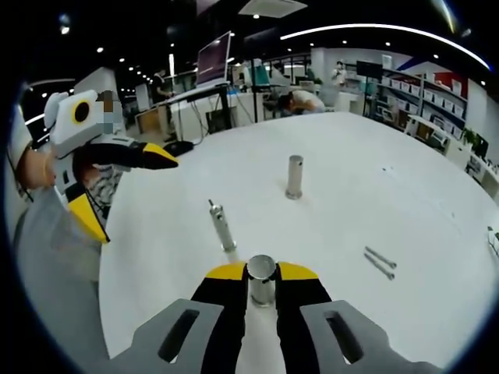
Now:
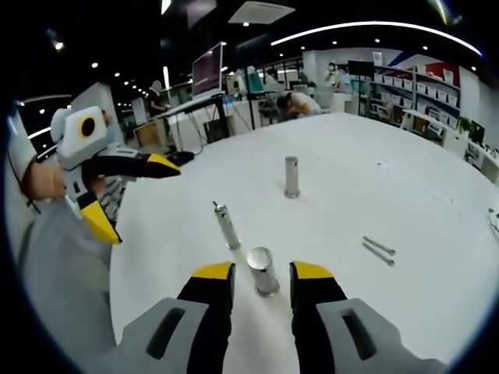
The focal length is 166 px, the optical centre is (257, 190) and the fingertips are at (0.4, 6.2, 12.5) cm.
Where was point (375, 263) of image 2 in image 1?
[376, 276]
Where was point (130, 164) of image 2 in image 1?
[125, 153]
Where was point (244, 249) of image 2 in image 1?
[239, 252]
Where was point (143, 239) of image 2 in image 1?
[136, 233]
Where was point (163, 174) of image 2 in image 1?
[159, 165]
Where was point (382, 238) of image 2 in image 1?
[383, 248]
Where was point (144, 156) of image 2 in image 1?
[140, 145]
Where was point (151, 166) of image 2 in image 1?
[147, 156]
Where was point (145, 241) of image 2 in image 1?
[137, 236]
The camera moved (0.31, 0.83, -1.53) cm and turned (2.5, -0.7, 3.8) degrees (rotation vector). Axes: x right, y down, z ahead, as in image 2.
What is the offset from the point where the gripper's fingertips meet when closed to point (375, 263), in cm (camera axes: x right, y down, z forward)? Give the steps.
In image 1: (376, 276)
Lens distortion: too large to triangulate
Depth by eye ≈ 14.3 cm
Right of the camera ≈ 13.8 cm
Down from the camera ≈ 8.6 cm
Offset = (right, down, depth) - fingertips = (13.8, 8.6, 14.3) - (0.4, 6.2, 12.5) = (13.4, 2.4, 1.8) cm
If I closed now, would that point be between the fingertips? no
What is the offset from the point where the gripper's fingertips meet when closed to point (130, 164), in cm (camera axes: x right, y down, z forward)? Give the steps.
In image 1: (125, 153)
Lens distortion: too large to triangulate
Depth by eye ≈ 16.5 cm
Right of the camera ≈ -16.3 cm
Down from the camera ≈ -3.3 cm
Offset = (right, down, depth) - fingertips = (-16.3, -3.3, 16.5) - (0.4, 6.2, 12.5) = (-16.7, -9.5, 4.0) cm
If I closed now, would that point be between the fingertips? no
